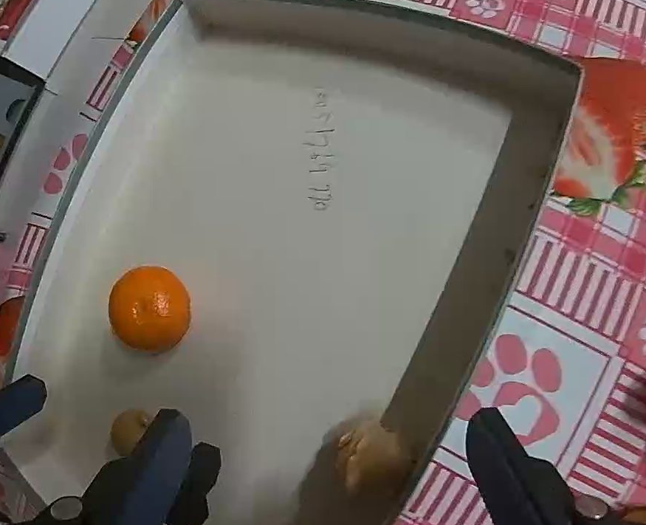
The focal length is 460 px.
Query: Can you see whether the spot at (289,452) or the spot at (204,122) is farther from the camera?
Result: The spot at (204,122)
Query: I'd like to know which is nearer the camera: the spot at (75,505) or the spot at (461,517).
Result: The spot at (75,505)
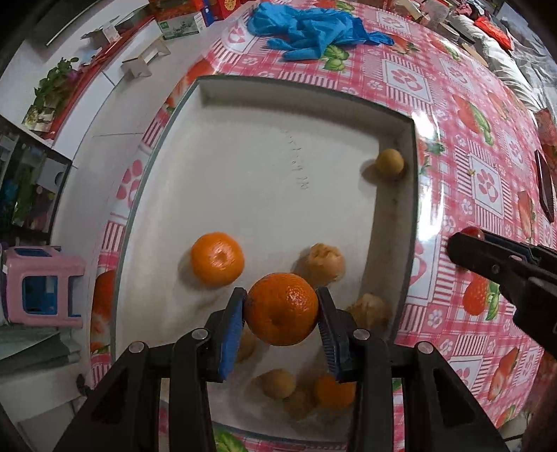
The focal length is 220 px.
Query: I'd like to know which is nearer the camera: the spot at (460,199) or the spot at (232,390).
Result: The spot at (232,390)
